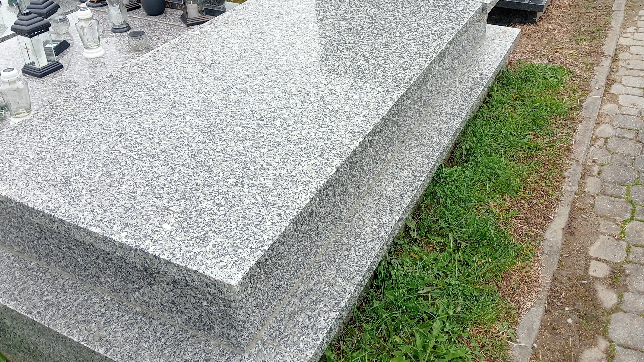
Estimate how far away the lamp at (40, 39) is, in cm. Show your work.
Edge pixels: (25, 11), (45, 76)
Physical size ~ 34.3 cm
Size in the image = sqrt((45 - 25)**2 + (76 - 11)**2) = 68 px
Focal length ~ 620 px
Distance from the camera = focal length * physical size / size in the image = 620 * 34.3 / 68 = 312.7 cm
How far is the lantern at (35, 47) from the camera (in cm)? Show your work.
Edge pixels: (24, 10), (45, 76)
Physical size ~ 34.4 cm
Size in the image = sqrt((45 - 24)**2 + (76 - 10)**2) = 69 px
Distance from the camera = focal length * physical size / size in the image = 620 * 34.4 / 69 = 309.1 cm
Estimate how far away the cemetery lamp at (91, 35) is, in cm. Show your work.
Edge pixels: (82, 7), (94, 57)
Physical size ~ 22.6 cm
Size in the image = sqrt((94 - 82)**2 + (57 - 7)**2) = 51 px
Distance from the camera = focal length * physical size / size in the image = 620 * 22.6 / 51 = 274.7 cm
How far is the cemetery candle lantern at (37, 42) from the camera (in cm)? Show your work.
Edge pixels: (24, 11), (45, 76)
Physical size ~ 34.4 cm
Size in the image = sqrt((45 - 24)**2 + (76 - 11)**2) = 68 px
Distance from the camera = focal length * physical size / size in the image = 620 * 34.4 / 68 = 313.6 cm
